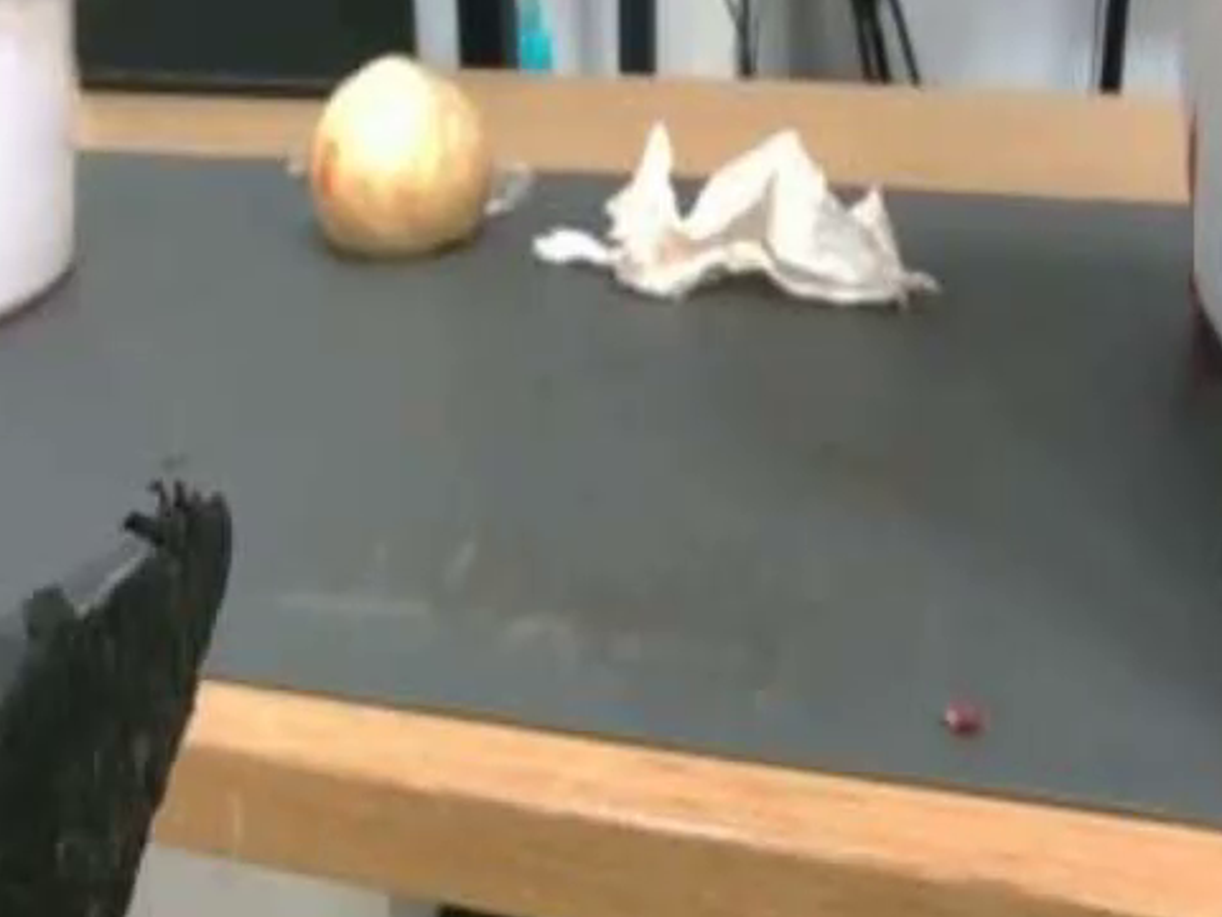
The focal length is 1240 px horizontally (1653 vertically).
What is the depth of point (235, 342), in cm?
44.4
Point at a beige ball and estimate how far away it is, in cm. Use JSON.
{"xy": [403, 151], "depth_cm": 50.2}
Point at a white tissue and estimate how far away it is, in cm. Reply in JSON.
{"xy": [767, 215], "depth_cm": 48.2}
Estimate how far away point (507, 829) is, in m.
0.26
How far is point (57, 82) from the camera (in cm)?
47.3
